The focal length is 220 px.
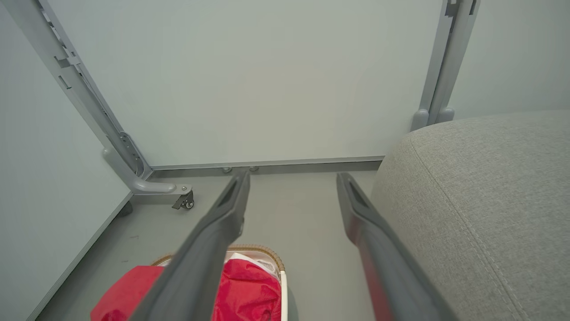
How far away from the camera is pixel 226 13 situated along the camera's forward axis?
50.4 cm

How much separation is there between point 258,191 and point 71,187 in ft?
1.686

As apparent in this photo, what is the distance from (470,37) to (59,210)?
1.071 metres

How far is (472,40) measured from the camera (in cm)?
49.0

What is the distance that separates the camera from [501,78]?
0.530 meters

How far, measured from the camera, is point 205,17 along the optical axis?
0.513 metres

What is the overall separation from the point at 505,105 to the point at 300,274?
2.326ft

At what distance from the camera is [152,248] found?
642mm

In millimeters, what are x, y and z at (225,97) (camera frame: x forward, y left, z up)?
(637, 173, 183)

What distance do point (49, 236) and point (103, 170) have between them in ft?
0.682

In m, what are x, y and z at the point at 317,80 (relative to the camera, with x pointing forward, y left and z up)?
(0.584, -0.089, 0.213)

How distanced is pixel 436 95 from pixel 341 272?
1.715 feet

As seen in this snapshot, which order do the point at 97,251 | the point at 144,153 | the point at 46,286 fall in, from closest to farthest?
1. the point at 46,286
2. the point at 97,251
3. the point at 144,153

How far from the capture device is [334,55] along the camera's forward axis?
54.2 cm

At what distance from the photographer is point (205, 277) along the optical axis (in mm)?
63

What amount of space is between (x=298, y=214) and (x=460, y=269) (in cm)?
47.7

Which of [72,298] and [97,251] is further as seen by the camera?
[97,251]

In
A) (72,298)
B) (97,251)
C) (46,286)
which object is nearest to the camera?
(46,286)

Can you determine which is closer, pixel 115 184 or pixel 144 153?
pixel 115 184

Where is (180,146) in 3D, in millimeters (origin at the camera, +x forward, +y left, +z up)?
(767, 367, 47)

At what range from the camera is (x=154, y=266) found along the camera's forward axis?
1.357ft

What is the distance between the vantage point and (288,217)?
0.663m

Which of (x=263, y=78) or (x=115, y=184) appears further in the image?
(x=115, y=184)
